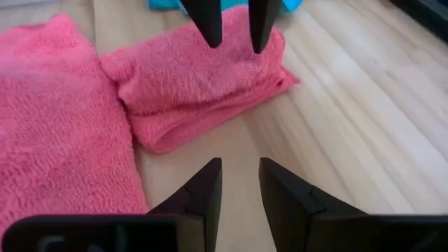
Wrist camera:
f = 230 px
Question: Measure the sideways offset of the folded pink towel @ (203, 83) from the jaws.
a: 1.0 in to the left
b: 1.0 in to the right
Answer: a

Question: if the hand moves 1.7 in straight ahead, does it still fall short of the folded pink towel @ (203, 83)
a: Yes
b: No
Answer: a

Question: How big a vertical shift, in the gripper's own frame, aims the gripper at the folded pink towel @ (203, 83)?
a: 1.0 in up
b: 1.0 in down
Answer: a

